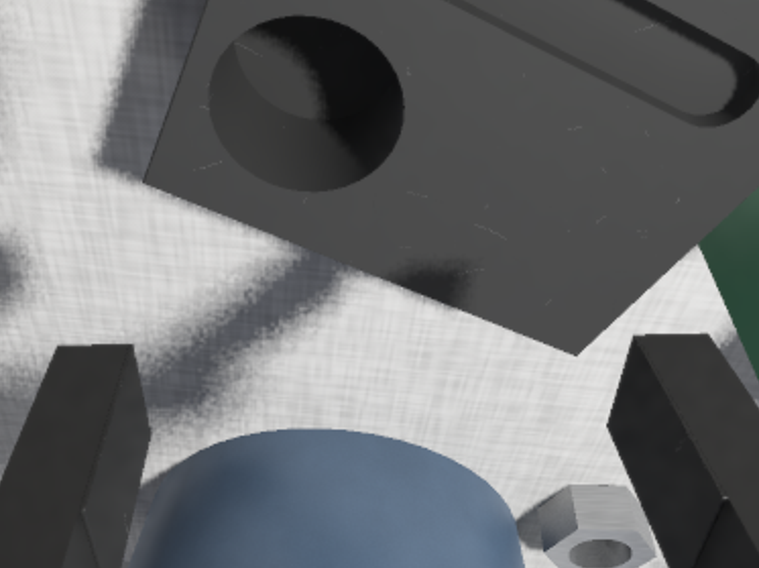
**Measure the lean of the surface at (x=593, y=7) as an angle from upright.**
90°

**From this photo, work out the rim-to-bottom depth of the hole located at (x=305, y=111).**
3 centimetres

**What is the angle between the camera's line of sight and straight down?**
42°

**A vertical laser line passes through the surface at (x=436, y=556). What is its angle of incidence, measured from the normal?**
87°

